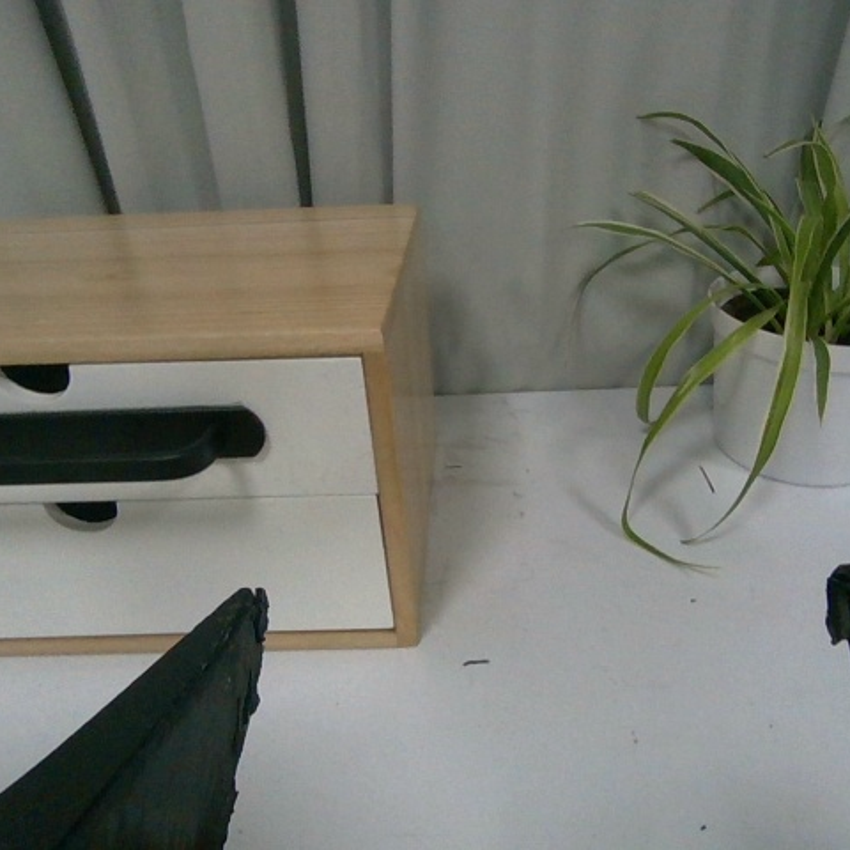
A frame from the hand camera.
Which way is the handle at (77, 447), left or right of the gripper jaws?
Should be left.
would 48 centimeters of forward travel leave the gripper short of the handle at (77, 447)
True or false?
false
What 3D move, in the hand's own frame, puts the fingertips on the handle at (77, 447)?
You'd move 19.5 centimeters left, 10.5 centimeters down and 21.2 centimeters forward.
